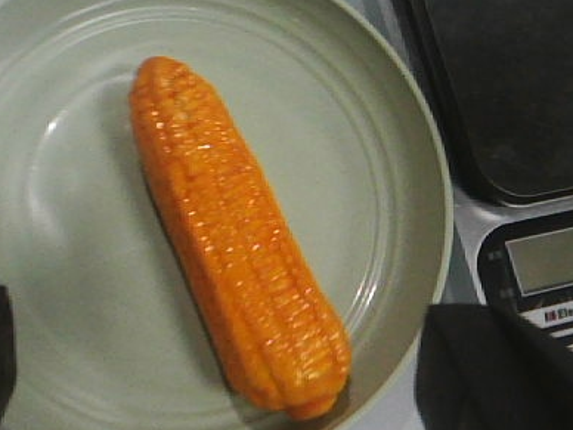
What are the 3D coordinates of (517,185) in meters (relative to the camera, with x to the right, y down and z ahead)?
(0.085, -0.011, 0.279)

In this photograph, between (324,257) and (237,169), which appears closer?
(237,169)

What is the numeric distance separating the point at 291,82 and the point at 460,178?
0.077 metres

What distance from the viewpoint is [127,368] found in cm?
25.3

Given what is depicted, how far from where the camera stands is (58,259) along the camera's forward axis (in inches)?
10.07

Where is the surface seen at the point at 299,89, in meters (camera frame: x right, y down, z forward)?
(0.005, -0.052, 0.300)

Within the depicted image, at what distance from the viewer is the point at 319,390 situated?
235mm

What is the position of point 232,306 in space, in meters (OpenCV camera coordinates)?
(-0.017, 0.029, 0.233)

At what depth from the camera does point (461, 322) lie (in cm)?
10.3

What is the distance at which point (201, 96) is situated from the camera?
0.250m

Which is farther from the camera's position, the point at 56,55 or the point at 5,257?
the point at 56,55

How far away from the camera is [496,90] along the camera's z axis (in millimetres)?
287

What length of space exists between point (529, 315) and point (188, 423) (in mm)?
132

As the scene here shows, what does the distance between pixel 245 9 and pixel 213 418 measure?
0.163 meters

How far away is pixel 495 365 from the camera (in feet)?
0.310

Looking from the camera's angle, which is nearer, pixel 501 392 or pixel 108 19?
pixel 501 392

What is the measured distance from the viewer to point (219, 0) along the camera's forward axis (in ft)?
0.975

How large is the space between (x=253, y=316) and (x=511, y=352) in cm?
14.2

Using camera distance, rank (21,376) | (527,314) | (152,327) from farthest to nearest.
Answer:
(527,314) > (152,327) > (21,376)

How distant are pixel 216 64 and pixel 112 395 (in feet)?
0.446

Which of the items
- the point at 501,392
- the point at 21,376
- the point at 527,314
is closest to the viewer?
the point at 501,392

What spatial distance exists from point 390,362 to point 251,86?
121 millimetres

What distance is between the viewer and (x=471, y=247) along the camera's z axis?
0.283 metres
